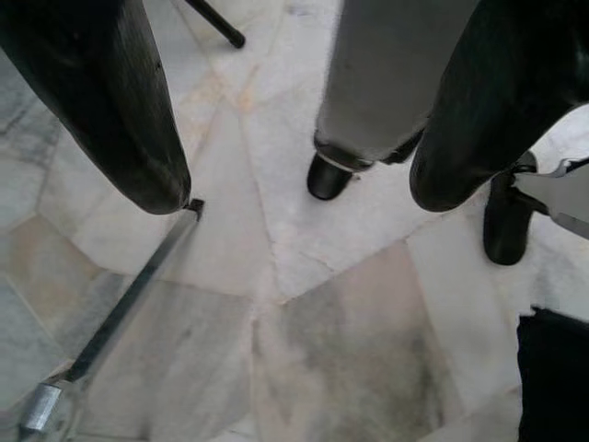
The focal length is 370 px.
Along the viewing direction, how far away is the marble floor near (304, 350)? Report lengths in centimetres.
60.9 centimetres
farther from camera: point (548, 105) than point (258, 403)?
no
Give me the depth of point (512, 330). Report lengths in centimetres.
59.9 centimetres
Point (283, 305) is how far from the marble floor near (304, 350)? Report lengths in centimetres.
8.1 centimetres
the depth at point (571, 307)? Report lengths in centimetres.
59.7 centimetres
Tell me if point (283, 305) is nearer to the camera than 30 centimetres.
no
Taking point (549, 99) as the closer one, how much farther is point (209, 261)? Report lengths in centimetres.
55.0 centimetres
